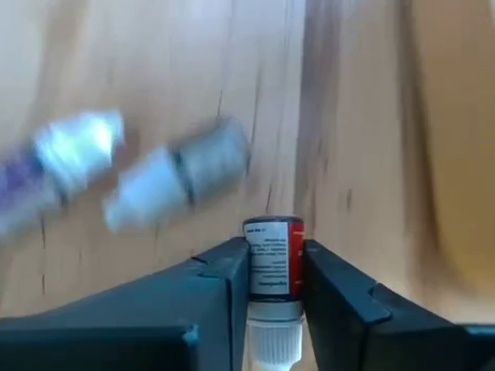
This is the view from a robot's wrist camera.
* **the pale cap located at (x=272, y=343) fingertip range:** 27 millimetres
